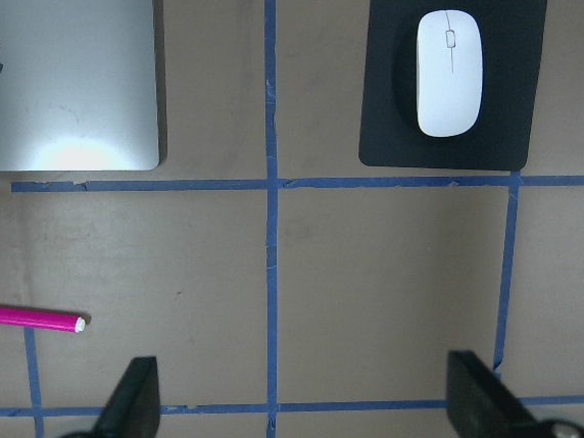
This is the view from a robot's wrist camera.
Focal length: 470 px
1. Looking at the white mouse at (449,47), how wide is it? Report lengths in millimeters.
about 59 mm
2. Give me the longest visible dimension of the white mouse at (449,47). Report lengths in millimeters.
about 112 mm
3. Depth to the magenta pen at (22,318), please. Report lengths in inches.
about 18.3 in
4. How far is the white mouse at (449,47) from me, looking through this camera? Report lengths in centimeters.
about 41.5 cm
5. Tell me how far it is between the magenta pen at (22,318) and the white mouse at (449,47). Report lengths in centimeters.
about 47.8 cm
